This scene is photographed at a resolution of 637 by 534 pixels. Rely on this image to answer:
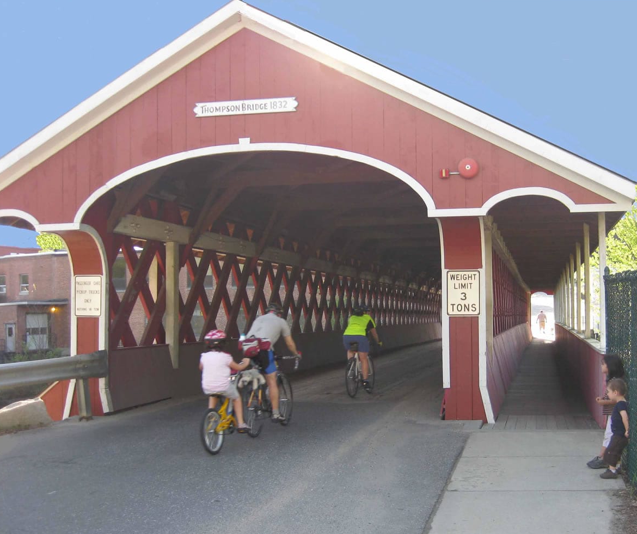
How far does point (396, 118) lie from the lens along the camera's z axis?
966 cm

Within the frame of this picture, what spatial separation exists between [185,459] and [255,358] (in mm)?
1722

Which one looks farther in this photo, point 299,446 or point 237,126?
point 237,126

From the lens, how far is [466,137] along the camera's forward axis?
9464mm

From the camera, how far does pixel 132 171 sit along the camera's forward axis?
1023 centimetres

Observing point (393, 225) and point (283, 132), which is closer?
point (283, 132)

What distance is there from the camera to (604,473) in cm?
635

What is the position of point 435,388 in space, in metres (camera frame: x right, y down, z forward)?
(2.03, 2.12, 13.66)

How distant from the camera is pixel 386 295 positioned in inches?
1212

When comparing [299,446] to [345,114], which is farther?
[345,114]

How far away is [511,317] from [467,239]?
42.7ft

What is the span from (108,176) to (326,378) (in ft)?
25.4

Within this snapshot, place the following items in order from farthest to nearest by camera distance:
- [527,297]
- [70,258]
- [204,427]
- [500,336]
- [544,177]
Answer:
[527,297] → [500,336] → [70,258] → [544,177] → [204,427]

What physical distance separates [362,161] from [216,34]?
2.54 meters

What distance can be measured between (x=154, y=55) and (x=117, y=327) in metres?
3.84

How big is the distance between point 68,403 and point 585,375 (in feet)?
26.1

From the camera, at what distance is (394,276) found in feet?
103

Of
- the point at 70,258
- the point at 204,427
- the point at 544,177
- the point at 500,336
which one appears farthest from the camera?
the point at 500,336

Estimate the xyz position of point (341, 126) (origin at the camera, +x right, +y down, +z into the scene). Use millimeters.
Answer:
(281, -1749, 9750)

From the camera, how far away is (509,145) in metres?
9.28

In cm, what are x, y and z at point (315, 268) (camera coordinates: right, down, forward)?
(-8, 3, 2023)

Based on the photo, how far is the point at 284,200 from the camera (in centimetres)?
1566

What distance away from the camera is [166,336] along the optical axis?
42.2 ft
